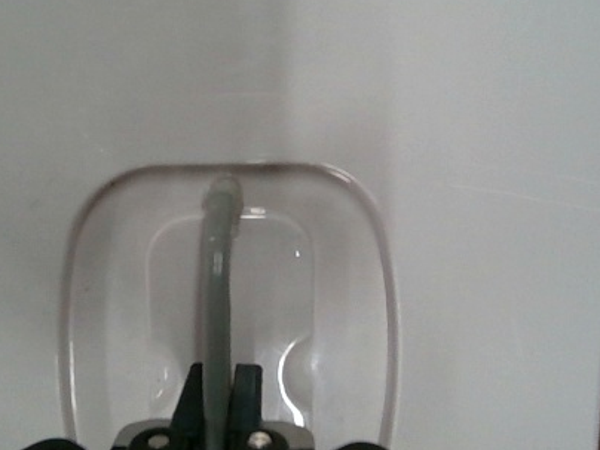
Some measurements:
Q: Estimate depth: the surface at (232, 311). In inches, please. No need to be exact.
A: 7 in.
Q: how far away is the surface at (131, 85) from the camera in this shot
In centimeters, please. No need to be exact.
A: 18 cm, roughly.
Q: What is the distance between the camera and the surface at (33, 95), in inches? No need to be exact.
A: The depth is 7 in.
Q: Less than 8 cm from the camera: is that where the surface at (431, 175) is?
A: nope
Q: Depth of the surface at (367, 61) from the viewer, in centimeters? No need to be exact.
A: 18 cm.
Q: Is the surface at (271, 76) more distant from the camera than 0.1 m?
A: yep
